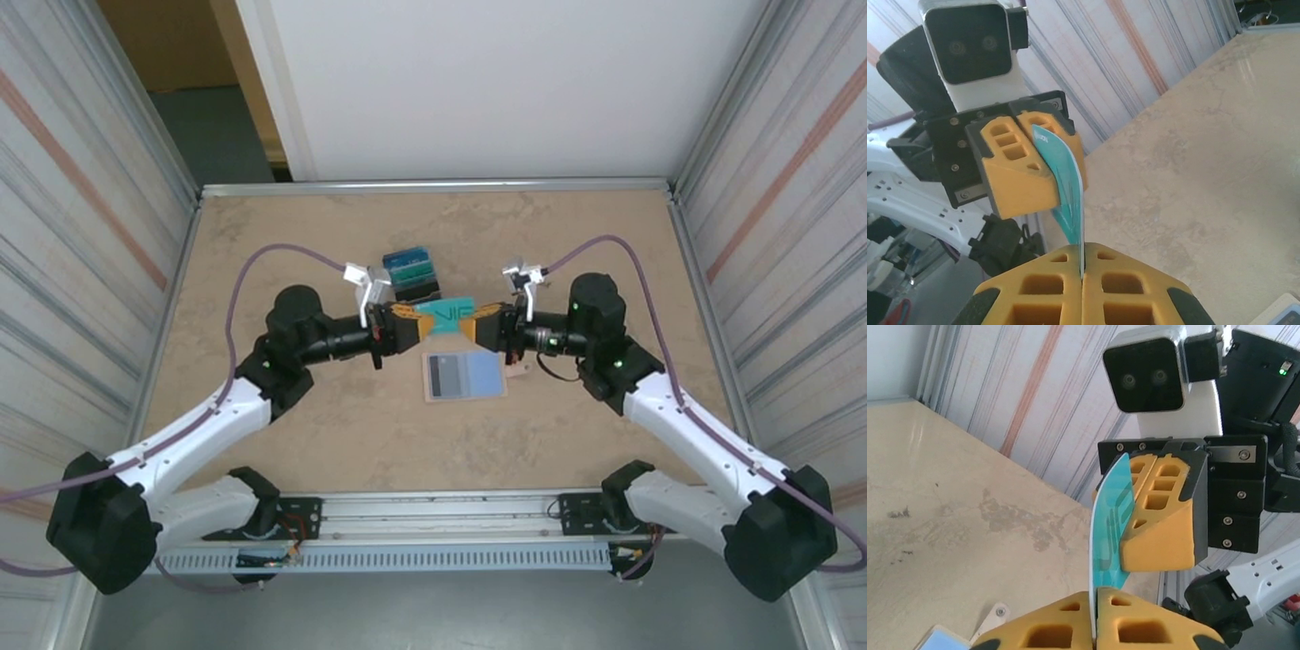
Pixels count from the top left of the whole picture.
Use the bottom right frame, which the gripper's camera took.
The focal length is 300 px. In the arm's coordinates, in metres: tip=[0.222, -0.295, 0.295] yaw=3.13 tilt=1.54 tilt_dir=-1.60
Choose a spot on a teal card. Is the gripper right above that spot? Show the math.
Teal card: pixel (1106, 529)
Spot straight below the gripper: (1093, 601)
Offset right in the image ≈ 0.000 m
Offset up in the image ≈ 0.023 m
Image right, in the arm's axes = (cos(yaw), sin(yaw)) = (cos(3.13), sin(3.13)) = (-1.000, 0.012)
Image up, in the arm's axes = (-sin(yaw), cos(yaw)) = (-0.012, -1.000)
Move = offset right * image right + offset up * image up = 0.000 * (-1.000, 0.012) + 0.023 * (-0.012, -1.000) = (0.000, -0.023) m
Goal = tip + move = (0.222, -0.295) + (0.000, -0.023) = (0.222, -0.318) m
Length of the move = sqrt(0.000^2 + (-0.023)^2) = 0.023 m
Lined up (within 0.02 m)? 0.023 >= 0.02, so no
